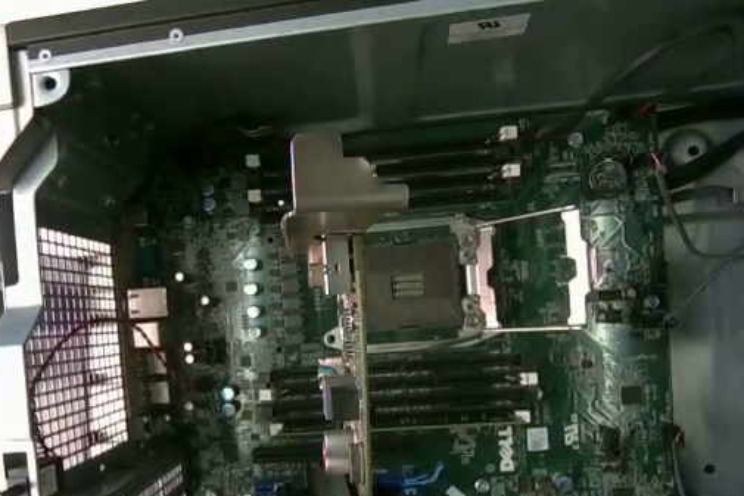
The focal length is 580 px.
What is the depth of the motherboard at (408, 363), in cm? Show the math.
Actual size ≈ 30.4 cm
Opposite edges: (140, 377), (666, 351)
Size in pixels = √((666 - 140)² + (377 - 351)²) = 527 px
Depth = focal length · actual size / size in pixels = 580 · 30.4 / 527 = 33.5 cm
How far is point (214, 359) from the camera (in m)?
0.353
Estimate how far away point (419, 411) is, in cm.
33.9
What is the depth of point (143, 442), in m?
0.340
